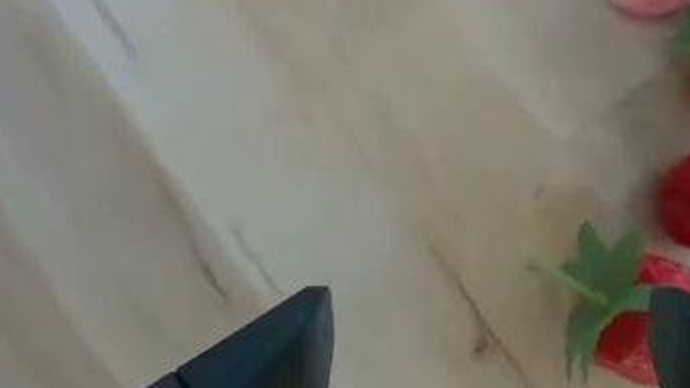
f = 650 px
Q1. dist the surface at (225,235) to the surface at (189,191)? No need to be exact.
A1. Straight line: 16 mm.

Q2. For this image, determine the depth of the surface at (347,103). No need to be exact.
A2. Its depth is about 185 mm.

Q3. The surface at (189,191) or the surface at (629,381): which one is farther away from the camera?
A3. The surface at (189,191), I'd say.

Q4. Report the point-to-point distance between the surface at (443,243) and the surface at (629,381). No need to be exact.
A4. About 60 mm, straight-line.

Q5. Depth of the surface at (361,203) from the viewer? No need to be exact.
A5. Depth: 181 mm.

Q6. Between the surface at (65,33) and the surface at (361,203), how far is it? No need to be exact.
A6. Roughly 97 mm in a straight line.

